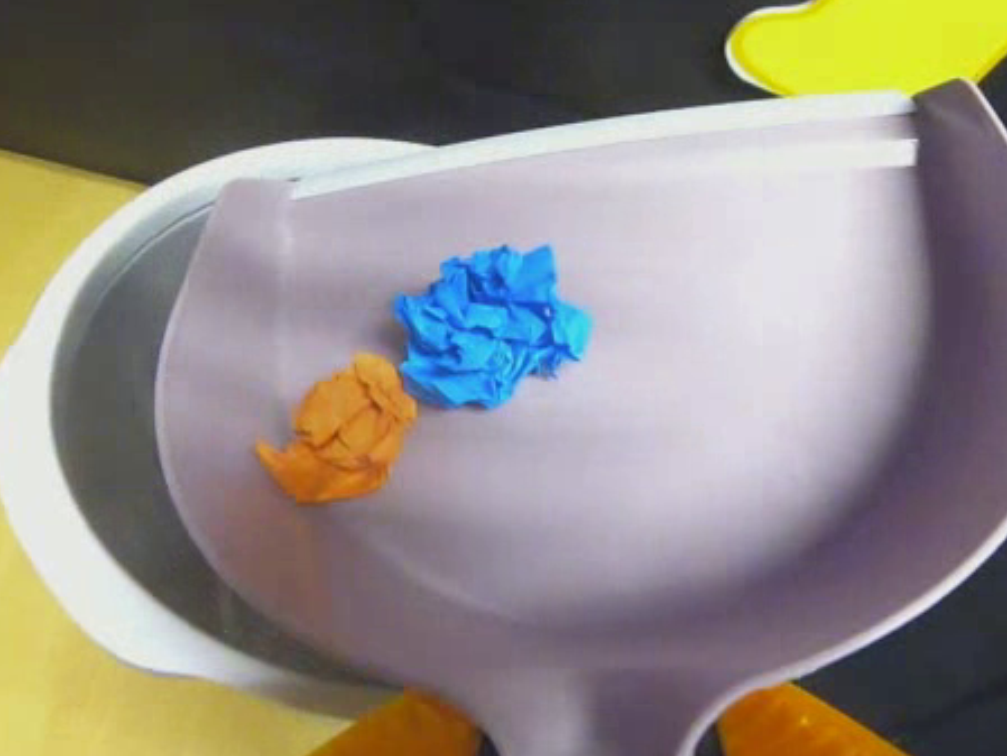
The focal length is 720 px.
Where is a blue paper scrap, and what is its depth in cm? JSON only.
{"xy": [490, 324], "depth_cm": 16.9}
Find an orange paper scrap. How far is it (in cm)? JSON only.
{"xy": [342, 431], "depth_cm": 16.9}
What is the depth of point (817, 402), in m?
0.16
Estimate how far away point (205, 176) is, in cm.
21.3
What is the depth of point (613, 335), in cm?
17.1
